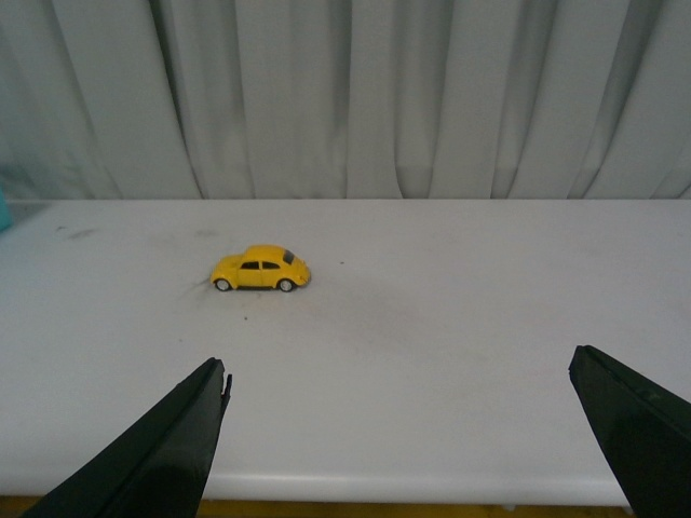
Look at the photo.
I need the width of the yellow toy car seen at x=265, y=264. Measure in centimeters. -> 5.5
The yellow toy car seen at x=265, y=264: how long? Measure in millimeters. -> 117
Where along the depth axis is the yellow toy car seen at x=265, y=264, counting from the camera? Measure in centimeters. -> 53.4
